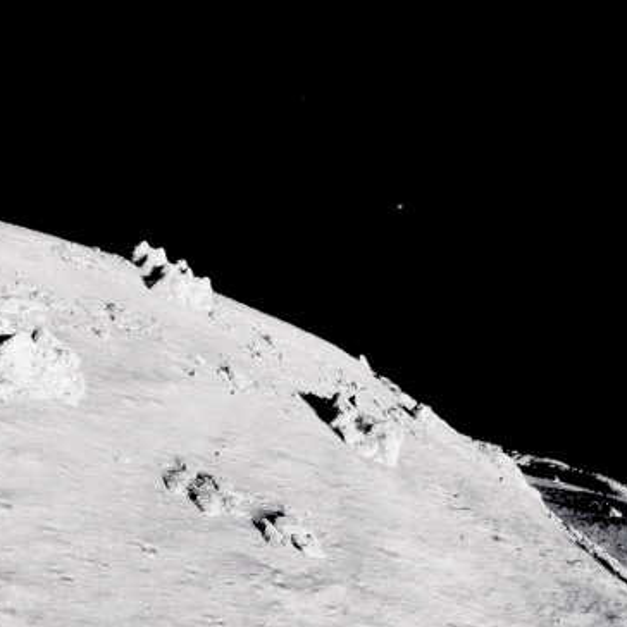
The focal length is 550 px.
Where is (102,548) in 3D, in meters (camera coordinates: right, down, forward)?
(-6.06, 6.72, 15.65)

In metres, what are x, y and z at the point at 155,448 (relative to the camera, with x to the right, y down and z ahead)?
(-6.84, 5.83, 23.58)

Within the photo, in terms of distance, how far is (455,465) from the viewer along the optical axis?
52942 millimetres

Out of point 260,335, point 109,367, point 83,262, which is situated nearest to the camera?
point 109,367

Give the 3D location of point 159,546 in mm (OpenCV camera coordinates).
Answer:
(-4827, 7247, 17088)

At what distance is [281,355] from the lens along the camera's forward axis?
5098 centimetres

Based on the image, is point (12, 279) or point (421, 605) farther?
point (12, 279)

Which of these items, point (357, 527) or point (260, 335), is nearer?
point (357, 527)

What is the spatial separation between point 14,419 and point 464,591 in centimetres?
2039

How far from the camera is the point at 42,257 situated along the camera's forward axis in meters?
42.3

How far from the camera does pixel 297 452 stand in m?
31.8

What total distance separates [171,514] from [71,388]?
26.0 feet

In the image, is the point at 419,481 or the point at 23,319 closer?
the point at 23,319

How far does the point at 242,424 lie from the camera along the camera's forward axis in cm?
3149

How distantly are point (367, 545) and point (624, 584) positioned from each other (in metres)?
23.1

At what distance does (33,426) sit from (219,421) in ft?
37.5

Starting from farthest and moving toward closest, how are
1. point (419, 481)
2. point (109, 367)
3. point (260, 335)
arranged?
point (260, 335) → point (419, 481) → point (109, 367)

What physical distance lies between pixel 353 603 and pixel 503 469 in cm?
6022

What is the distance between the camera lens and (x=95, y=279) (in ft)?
143

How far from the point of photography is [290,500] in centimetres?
2544

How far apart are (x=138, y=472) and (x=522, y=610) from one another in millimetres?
18692

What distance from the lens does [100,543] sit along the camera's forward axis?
624 inches

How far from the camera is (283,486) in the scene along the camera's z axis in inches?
1044
